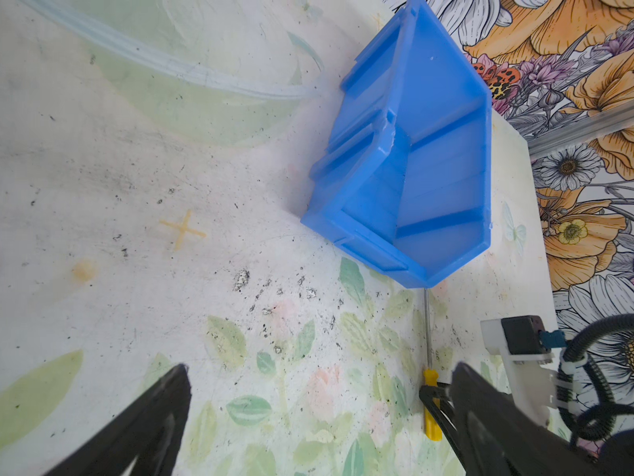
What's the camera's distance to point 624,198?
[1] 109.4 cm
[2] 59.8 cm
2
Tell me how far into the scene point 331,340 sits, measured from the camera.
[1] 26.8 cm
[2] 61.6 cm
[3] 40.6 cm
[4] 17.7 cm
1
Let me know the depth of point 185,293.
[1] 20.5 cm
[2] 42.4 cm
1
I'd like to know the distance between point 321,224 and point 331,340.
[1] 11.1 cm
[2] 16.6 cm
1
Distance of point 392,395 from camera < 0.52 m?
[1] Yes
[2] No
1
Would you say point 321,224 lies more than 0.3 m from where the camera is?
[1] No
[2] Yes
1
